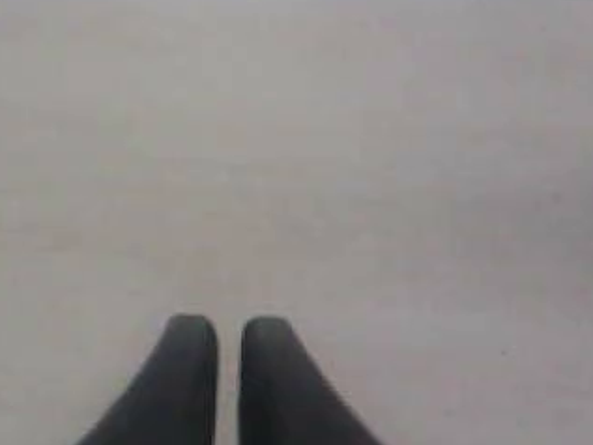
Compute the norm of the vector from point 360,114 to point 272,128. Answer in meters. About 0.048 meters, straight-line.
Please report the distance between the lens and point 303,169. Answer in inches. Approximately 16.8 inches.
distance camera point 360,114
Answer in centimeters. Somewhere near 47.1 centimeters.
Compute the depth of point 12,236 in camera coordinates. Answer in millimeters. Roughly 376 millimeters.
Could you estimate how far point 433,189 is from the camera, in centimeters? Roughly 41.7 centimeters from the viewpoint.
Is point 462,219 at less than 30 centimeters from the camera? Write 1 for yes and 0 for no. 0
